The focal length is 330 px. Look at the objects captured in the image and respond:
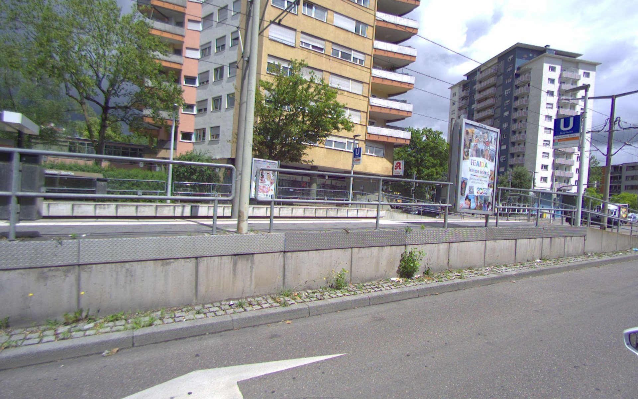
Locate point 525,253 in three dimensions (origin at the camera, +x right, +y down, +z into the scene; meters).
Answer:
(5.04, 1.23, 8.10)

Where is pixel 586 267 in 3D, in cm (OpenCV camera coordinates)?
(645, 153, 796)

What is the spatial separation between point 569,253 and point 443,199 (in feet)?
17.2

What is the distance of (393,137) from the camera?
33.5m

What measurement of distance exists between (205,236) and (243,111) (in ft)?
5.53

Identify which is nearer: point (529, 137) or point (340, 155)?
point (340, 155)

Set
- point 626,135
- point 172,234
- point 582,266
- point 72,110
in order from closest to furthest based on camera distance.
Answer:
point 172,234, point 582,266, point 626,135, point 72,110

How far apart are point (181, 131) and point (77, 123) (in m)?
9.63

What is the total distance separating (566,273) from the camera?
7.18m

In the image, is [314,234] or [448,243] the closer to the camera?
[314,234]

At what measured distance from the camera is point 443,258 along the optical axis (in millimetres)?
6510

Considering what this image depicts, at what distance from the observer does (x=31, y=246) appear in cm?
326

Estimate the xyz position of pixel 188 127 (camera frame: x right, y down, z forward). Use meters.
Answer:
(-13.59, -7.34, 33.53)

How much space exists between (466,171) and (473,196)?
618 millimetres

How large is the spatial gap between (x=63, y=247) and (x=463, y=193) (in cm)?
673

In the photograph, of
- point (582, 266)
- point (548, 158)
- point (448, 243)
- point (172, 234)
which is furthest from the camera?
point (548, 158)

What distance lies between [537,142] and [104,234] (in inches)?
3574

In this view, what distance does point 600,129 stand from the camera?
24.4 metres

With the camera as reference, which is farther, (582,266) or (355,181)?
(355,181)

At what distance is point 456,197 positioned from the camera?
6.74 meters

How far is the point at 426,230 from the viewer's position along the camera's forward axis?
6200 mm

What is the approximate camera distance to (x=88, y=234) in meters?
3.76

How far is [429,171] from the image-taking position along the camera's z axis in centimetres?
3930
